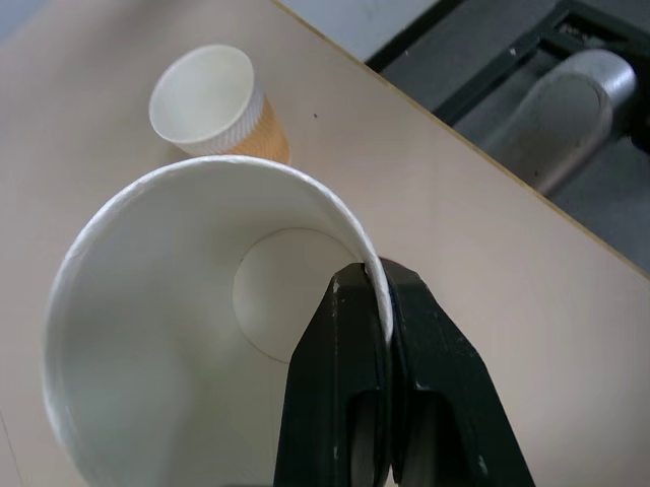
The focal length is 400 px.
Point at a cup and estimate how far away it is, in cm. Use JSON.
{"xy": [210, 107], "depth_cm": 25.0}
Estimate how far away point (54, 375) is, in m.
0.083
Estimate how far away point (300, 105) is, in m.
0.319
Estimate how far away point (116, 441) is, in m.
0.087
